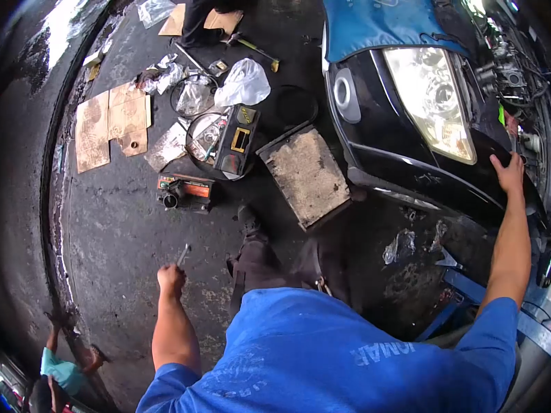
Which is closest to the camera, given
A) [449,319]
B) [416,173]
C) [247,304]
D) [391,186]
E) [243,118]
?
[247,304]

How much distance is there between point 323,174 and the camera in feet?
3.612

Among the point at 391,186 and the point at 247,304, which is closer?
the point at 247,304

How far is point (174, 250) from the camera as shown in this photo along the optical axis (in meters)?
1.244

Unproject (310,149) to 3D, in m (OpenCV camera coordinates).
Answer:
(0.182, -0.300, 1.073)

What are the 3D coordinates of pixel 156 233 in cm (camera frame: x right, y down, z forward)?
(-77.4, 17.1, 121.2)

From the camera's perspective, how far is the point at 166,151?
111.9 centimetres

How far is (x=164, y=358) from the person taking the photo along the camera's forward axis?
0.286 metres

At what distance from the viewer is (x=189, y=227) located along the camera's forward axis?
1246mm

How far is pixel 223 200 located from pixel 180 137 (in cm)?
47.7

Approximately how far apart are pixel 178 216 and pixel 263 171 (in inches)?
24.57

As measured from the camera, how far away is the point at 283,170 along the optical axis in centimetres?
105.4

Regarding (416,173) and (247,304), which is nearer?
(247,304)

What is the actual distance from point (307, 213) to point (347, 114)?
0.595 m

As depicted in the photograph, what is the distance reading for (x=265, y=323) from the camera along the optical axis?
304mm

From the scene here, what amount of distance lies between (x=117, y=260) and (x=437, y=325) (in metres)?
3.167

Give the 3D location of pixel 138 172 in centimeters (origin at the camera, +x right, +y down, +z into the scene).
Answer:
(-85.1, -22.3, 111.6)

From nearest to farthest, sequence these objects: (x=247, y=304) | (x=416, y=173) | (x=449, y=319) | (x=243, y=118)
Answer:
(x=247, y=304)
(x=416, y=173)
(x=243, y=118)
(x=449, y=319)

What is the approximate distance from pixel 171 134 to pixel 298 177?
795 millimetres

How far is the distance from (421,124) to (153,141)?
131.6 centimetres

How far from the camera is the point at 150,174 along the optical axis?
113.4 centimetres

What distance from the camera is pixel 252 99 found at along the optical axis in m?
1.036

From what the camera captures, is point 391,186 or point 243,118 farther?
point 243,118
